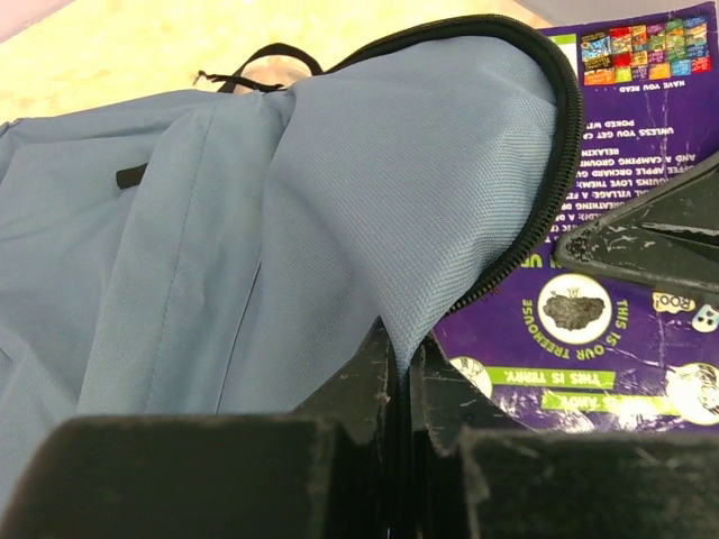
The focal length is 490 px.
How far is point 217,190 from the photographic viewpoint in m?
0.28

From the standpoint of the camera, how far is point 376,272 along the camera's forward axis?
0.12 metres

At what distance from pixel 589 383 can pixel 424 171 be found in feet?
0.37

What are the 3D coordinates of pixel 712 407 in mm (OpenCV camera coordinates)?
(133, 52, 170)

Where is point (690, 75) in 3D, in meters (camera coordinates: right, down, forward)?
(0.143, -0.084, 0.197)

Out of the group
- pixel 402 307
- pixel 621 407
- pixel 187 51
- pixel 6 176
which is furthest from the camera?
pixel 187 51

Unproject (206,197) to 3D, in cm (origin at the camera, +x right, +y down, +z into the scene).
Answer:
(-8.6, -4.1, 28.2)

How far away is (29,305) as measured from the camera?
0.30 metres

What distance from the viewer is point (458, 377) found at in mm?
95

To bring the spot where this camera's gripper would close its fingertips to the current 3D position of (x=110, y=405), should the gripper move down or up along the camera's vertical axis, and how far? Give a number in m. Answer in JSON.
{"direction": "down", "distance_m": 0.046}

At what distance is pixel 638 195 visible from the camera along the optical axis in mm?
190

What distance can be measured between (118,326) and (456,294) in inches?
7.78

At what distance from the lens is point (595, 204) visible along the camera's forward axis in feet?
0.65

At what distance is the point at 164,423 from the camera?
3.5 centimetres

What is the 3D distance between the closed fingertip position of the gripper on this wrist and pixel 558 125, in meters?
0.08

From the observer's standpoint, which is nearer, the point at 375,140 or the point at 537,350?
the point at 375,140

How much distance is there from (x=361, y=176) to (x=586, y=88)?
13.1cm

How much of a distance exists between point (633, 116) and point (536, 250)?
74mm

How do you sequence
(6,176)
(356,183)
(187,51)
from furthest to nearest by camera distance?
(187,51), (6,176), (356,183)

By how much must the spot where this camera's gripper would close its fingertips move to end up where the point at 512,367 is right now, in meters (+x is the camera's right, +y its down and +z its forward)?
(0.049, 0.021, 0.045)

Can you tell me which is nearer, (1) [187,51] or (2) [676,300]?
(2) [676,300]

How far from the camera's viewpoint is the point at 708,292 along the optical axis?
0.557 ft

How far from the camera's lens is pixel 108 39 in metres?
0.46

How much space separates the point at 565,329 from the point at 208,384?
0.17 m

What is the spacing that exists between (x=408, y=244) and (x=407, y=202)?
0.58 inches

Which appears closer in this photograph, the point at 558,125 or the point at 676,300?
the point at 558,125

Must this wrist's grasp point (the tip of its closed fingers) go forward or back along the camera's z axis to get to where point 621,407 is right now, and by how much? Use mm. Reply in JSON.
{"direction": "forward", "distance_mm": 30}
